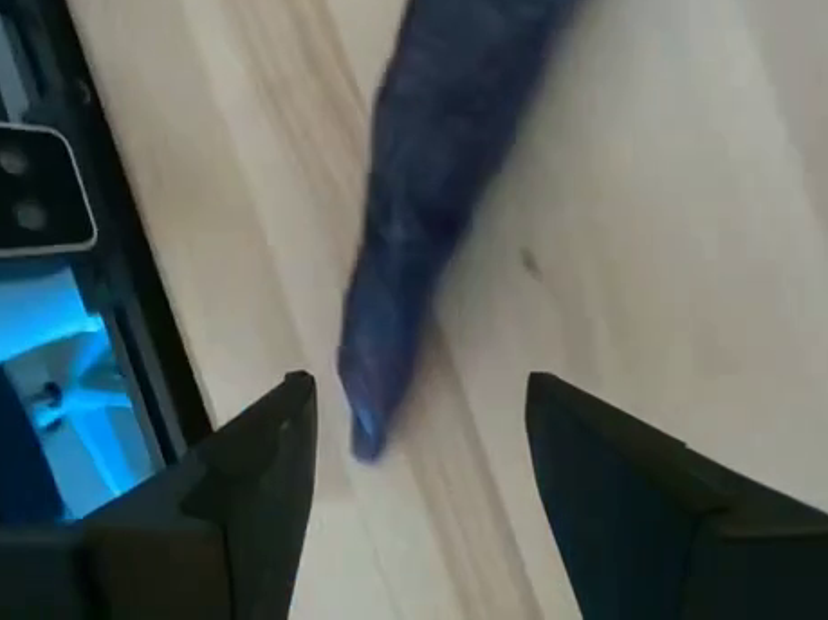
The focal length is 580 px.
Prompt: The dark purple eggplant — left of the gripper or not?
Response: No.

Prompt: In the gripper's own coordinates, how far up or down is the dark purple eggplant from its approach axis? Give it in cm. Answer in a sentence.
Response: Moving 6.9cm up aligns it.

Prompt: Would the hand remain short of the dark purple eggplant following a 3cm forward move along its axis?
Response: Yes.

